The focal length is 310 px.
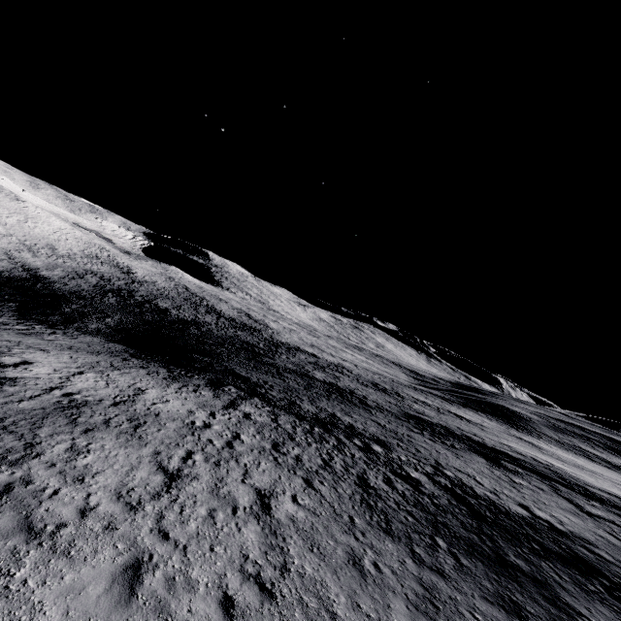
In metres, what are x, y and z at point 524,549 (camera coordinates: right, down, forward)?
(8.58, 9.59, 12.45)

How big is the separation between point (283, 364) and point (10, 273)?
55376 millimetres

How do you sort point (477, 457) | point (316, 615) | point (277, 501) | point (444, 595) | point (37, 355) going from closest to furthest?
point (316, 615) → point (444, 595) → point (277, 501) → point (37, 355) → point (477, 457)

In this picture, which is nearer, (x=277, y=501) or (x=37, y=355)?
(x=277, y=501)

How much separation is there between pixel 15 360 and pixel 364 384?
43137 mm

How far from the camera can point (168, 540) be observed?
7.46 meters

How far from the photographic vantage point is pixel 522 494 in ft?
62.3

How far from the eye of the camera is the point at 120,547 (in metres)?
6.82

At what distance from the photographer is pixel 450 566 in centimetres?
1014

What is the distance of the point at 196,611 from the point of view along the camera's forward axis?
19.5 ft

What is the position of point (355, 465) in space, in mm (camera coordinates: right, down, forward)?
(2439, 8364, 16781)

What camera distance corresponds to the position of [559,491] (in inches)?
850

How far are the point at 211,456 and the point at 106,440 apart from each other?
12.6ft

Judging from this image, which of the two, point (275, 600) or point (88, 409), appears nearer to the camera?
point (275, 600)

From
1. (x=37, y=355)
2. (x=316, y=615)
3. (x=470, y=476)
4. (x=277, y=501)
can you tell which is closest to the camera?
(x=316, y=615)

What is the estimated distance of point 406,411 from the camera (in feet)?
126

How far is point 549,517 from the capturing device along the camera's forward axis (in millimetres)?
16422

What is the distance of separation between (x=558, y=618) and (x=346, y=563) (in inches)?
254

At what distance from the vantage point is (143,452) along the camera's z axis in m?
11.2

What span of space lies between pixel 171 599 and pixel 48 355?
75.7 feet

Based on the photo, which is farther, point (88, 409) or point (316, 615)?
point (88, 409)

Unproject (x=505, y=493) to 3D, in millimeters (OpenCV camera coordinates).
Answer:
(11503, 10815, 18359)

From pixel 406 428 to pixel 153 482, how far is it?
81.7 ft
